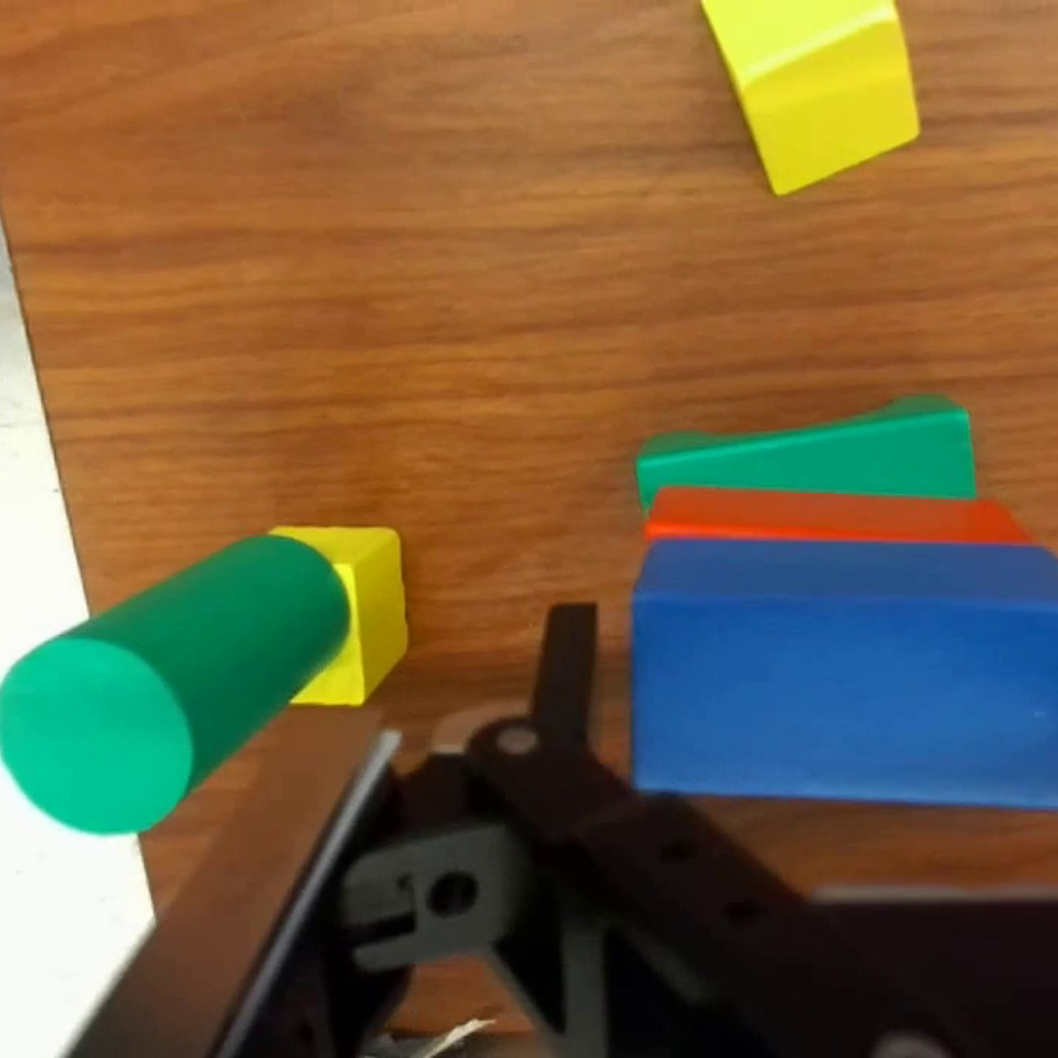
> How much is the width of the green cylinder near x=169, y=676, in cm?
3cm.
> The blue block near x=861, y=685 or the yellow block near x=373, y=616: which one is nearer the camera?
The blue block.
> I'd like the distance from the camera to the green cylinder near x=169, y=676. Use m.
0.15m.
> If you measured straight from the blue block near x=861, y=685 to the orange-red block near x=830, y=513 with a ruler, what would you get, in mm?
43mm.
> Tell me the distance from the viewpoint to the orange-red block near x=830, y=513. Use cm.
18cm.
